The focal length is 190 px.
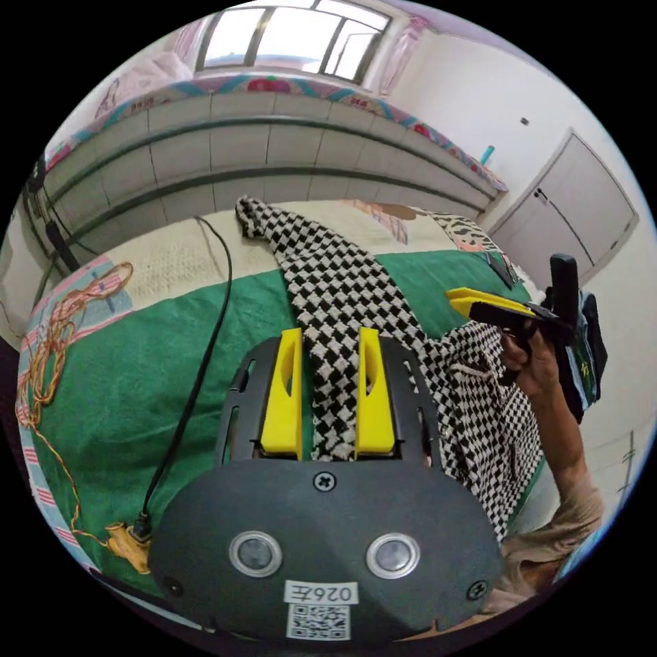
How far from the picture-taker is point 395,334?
25.4 centimetres

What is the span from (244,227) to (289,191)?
0.629m

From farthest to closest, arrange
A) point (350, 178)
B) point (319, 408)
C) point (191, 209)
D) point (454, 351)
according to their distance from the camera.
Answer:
point (350, 178) → point (191, 209) → point (454, 351) → point (319, 408)

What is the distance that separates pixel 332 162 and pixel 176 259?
0.823 m

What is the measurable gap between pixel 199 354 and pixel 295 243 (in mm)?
224

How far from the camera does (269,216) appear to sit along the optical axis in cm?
28.8

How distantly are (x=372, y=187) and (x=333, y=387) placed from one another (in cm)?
113.4

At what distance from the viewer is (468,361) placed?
0.287 metres

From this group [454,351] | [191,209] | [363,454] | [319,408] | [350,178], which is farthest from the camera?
[350,178]

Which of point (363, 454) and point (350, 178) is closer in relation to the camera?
point (363, 454)

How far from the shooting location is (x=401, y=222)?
465 millimetres

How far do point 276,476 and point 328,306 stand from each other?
21.1 cm

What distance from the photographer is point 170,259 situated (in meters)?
0.238

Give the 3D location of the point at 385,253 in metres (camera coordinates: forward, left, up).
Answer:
(0.374, -0.115, 0.171)

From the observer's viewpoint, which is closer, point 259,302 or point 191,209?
point 259,302

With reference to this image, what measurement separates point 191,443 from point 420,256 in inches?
20.31

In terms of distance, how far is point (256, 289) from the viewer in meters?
0.238

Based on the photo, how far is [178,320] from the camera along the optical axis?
7.58 inches

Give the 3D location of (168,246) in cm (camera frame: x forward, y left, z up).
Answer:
(24.9, 29.2, 16.0)

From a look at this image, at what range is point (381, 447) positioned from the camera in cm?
6.2

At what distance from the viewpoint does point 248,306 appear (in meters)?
0.224

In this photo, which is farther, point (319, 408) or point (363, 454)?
point (319, 408)

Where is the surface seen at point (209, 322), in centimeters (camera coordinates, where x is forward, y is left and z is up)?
(20.1, 14.4, 1.5)
